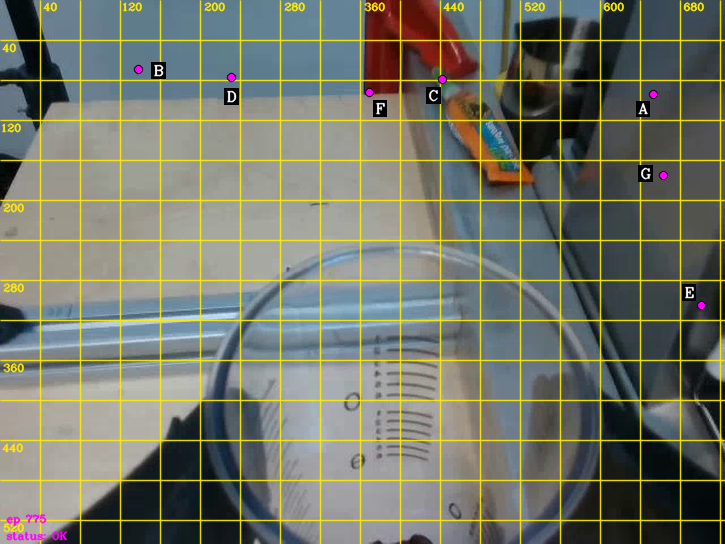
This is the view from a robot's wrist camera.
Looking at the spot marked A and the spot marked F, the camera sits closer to the spot marked A.
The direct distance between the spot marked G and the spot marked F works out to 35 cm.
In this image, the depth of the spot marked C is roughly 45 cm.
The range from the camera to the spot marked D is 109 cm.
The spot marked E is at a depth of 25 cm.
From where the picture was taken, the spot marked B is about 107 cm away.
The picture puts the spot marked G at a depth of 26 cm.
